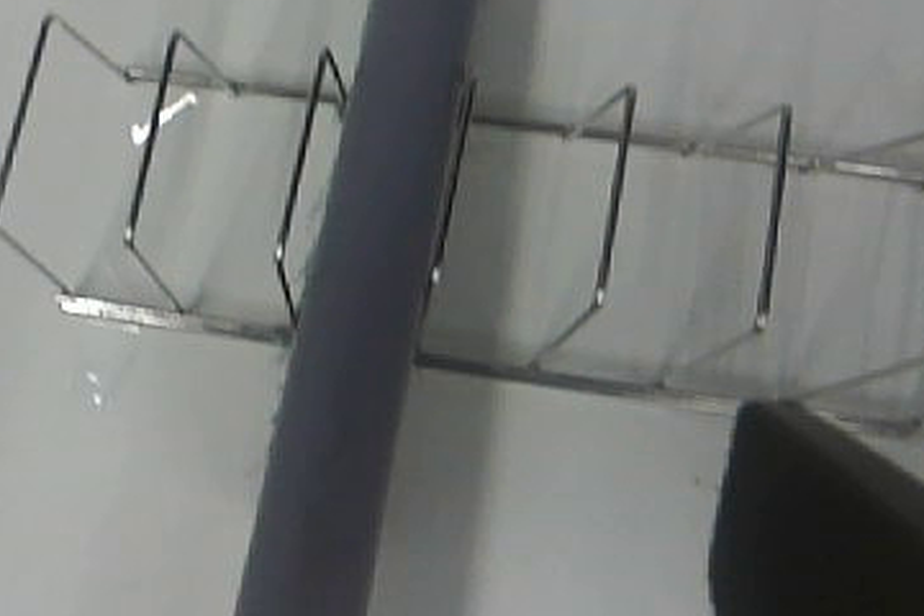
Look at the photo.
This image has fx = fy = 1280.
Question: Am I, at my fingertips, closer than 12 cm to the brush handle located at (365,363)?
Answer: Nope.

